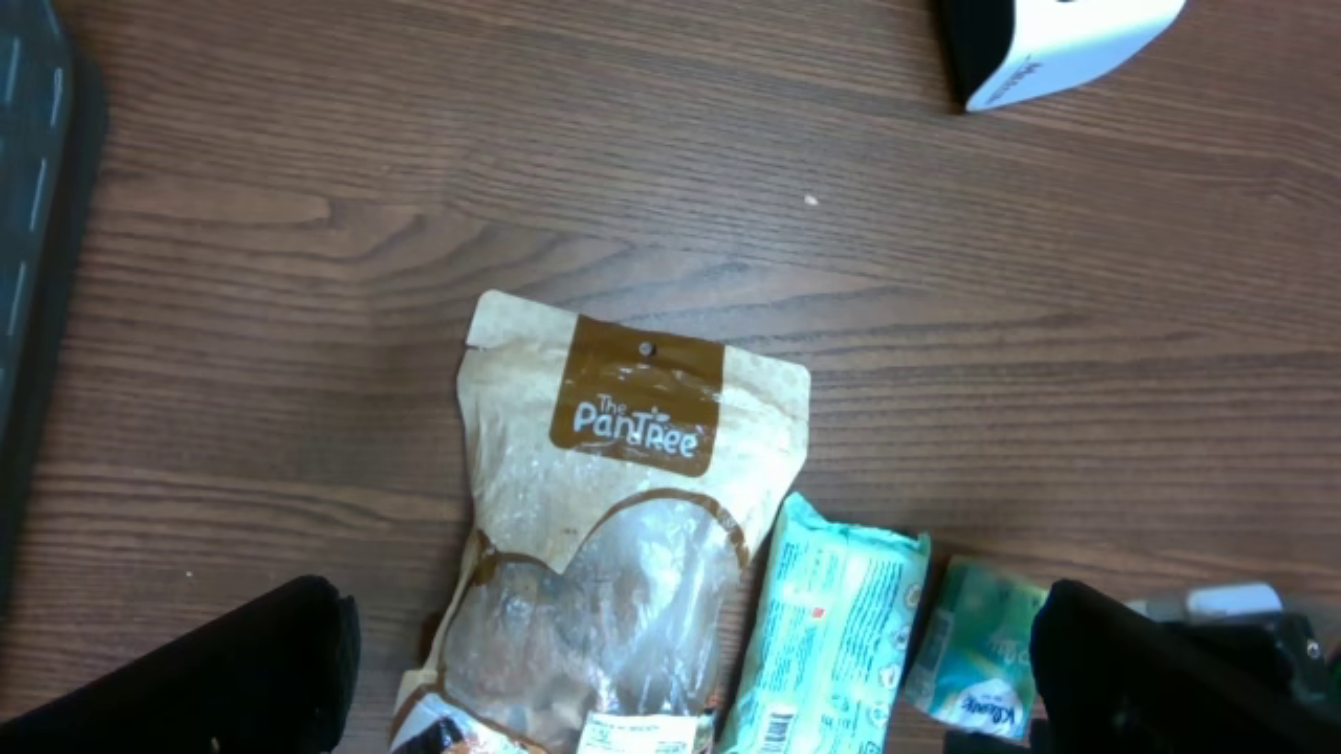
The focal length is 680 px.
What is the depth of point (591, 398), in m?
0.29
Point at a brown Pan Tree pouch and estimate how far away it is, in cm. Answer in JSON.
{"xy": [640, 428], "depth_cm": 28.8}
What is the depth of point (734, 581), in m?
0.30
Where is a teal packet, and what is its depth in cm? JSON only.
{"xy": [845, 577], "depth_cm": 30.4}
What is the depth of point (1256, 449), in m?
0.38
